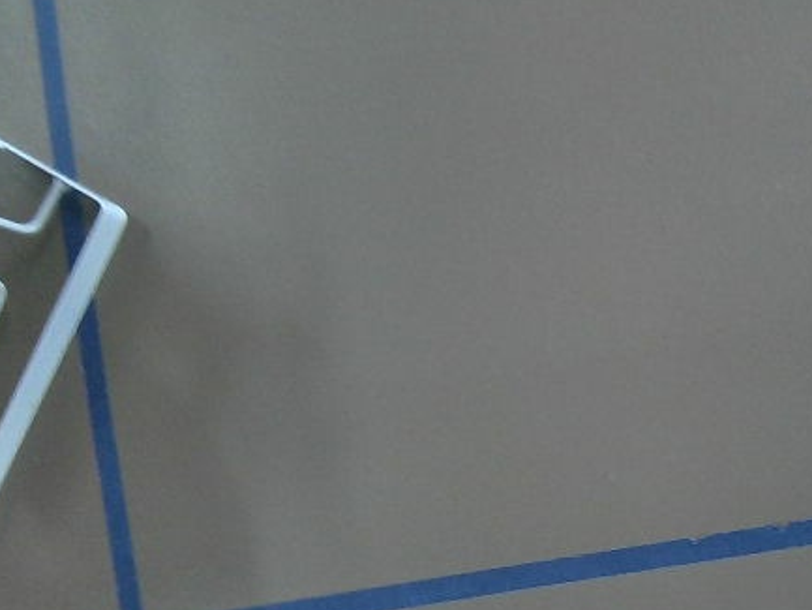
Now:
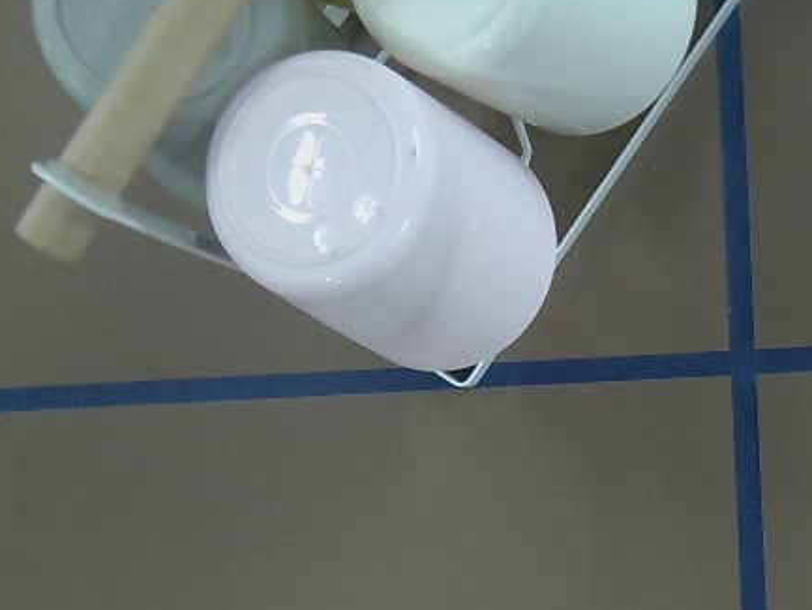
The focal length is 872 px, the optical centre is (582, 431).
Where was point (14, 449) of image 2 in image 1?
out of view
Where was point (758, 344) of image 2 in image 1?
out of view
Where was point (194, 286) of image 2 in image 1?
out of view
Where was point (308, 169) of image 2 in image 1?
out of view
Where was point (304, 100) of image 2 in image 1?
out of view
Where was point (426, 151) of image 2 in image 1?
out of view
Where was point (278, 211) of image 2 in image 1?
out of view
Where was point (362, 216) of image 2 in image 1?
out of view
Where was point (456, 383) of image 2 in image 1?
out of view
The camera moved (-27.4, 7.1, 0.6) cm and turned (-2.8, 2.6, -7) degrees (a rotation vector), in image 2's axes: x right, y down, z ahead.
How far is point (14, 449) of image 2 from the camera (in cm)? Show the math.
Same point in image 1: out of view, so can't triangulate
Depth ≈ 37.4 cm
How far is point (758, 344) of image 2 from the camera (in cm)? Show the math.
Same point in image 1: out of view, so can't triangulate
Depth ≈ 34.8 cm
